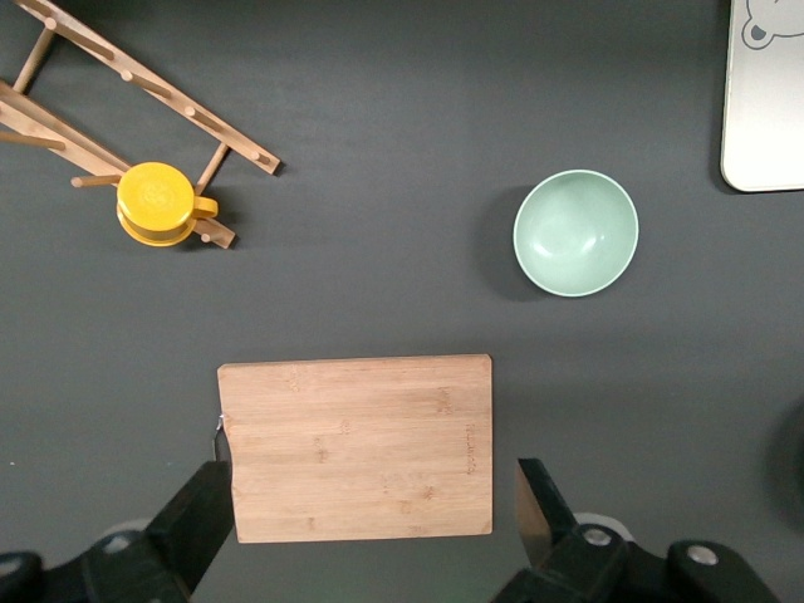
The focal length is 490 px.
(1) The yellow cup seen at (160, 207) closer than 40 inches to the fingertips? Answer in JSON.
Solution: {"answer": true}
